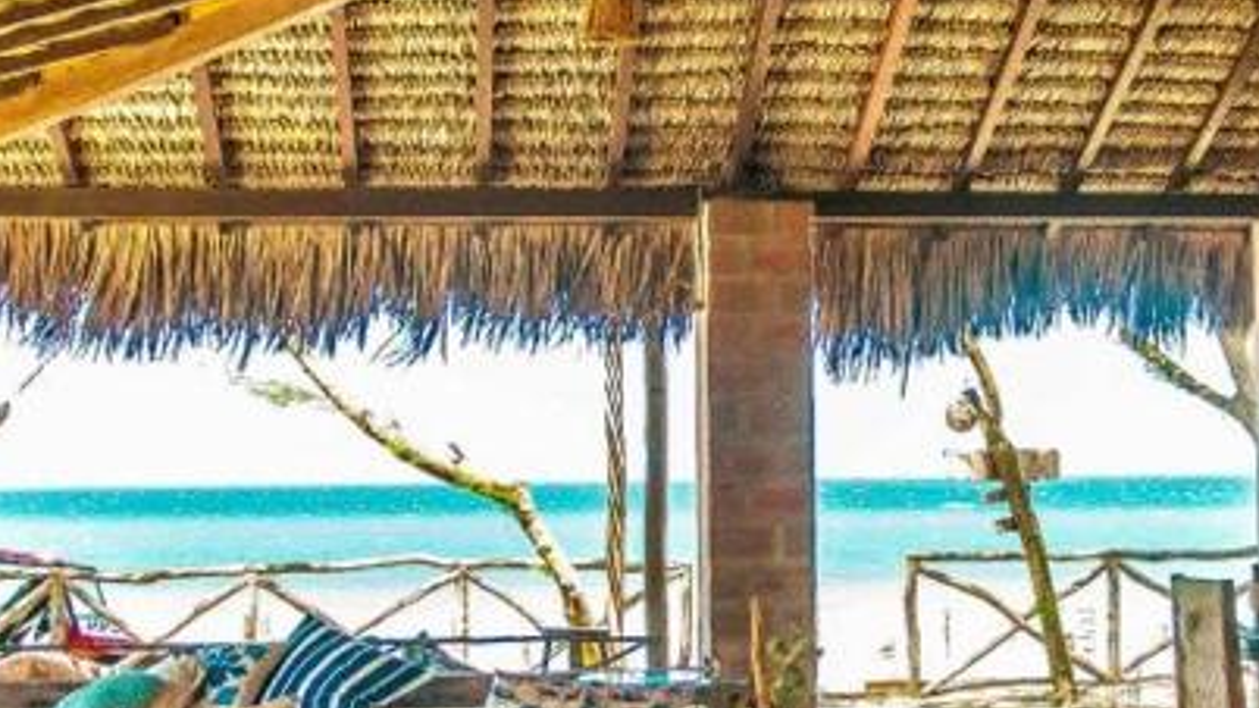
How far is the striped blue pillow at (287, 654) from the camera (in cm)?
761.3
